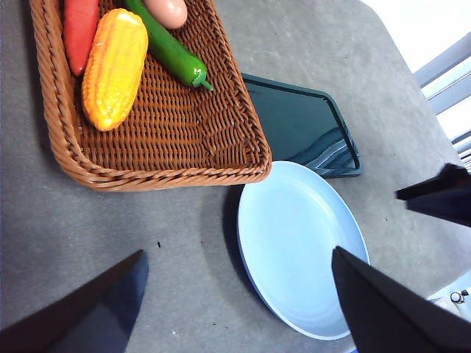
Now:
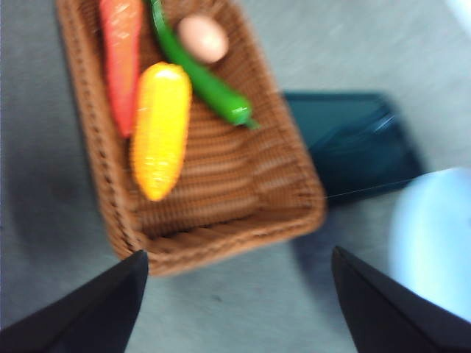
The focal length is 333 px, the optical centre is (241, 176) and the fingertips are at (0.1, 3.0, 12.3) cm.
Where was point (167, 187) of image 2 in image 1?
[118, 118]
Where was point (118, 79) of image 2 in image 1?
[76, 15]
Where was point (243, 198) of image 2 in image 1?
[194, 154]
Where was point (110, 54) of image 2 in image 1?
out of view
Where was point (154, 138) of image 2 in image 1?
[109, 69]
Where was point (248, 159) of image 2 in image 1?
[201, 120]
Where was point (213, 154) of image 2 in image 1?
[166, 110]
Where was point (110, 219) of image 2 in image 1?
[56, 129]
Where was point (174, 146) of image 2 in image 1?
[128, 79]
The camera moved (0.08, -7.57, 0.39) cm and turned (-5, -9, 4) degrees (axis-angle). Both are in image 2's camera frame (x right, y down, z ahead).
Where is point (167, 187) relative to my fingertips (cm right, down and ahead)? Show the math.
Same point in image 1: (118, 118)
Lens distortion: small
With the camera's turn undone = (118, 118) rotated by (5, 9, -4) degrees = (168, 98)
Shift in y = 98 − 187 = -89 px
Pixels from centre = 98 − 176 = -78 px
Depth = (focal length × move down − pixels from centre × move ahead) / shift = (333 × (-7.57) − (-78) × 0.39) / (-89) = (-2520.81 − (-30.42)) / (-89) = -2490.39 / (-89) = 28.0 cm
Right of the camera = (x − centre x) × depth / focal length = (167 − 241) × 28.0 / 333 = -6.2 cm
Down from the camera = (y − centre y) × depth / focal length = (187 − 176) × 28.0 / 333 = 0.9 cm
From the fingertips = (right, down, depth) − fingertips = (-6.2, 0.9, 28.0) − (0.1, 3.0, 12.3) = (-6.3, -2.1, 15.7) cm
Between the fingers? no
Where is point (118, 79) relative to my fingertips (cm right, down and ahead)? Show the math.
Same point in image 1: (76, 15)
Lens distortion: small
With the camera's turn undone = (76, 15) rotated by (5, 9, -4) degrees = (120, 0)
Shift in y = 0 − 79 = -79 px
Pixels from centre = 0 − 176 = -176 px
Depth = (focal length × move down − pixels from centre × move ahead) / shift = (333 × (-7.57) − (-176) × 0.39) / (-79) = (-2520.81 − (-68.64)) / (-79) = -2452.17 / (-79) = 31.0 cm
Right of the camera ≈ -11.3 cm
Down from the camera ≈ -9.1 cm
From the fingertips = (right, down, depth) − fingertips = (-11.3, -9.1, 31.0) − (0.1, 3.0, 12.3) = (-11.4, -12.1, 18.7) cm
Between the fingers? no
